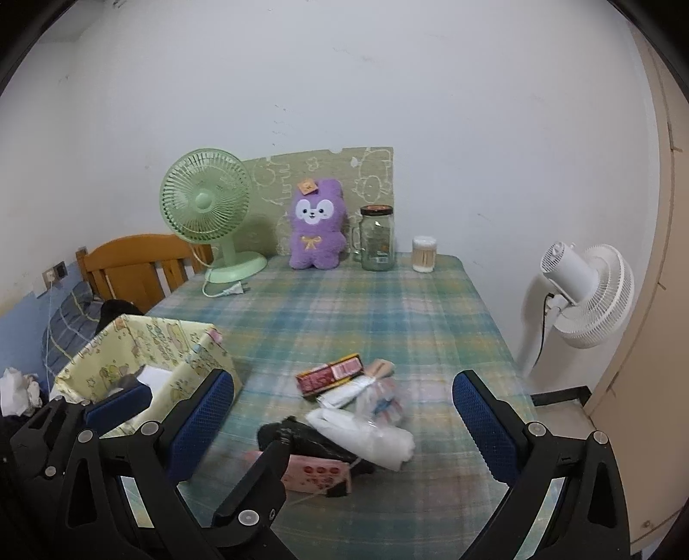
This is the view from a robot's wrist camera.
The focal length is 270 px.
1. Tell me if the spot at (321, 263) is farther away than the spot at (211, 200). (Y/N)
Y.
2. Distance of the spot at (391, 162) from the lens (centimetres)?
58.5 cm.
3. Judging from the image, how far is the spot at (211, 200) from the spot at (391, 162) (centimetres)?
42.8 cm.
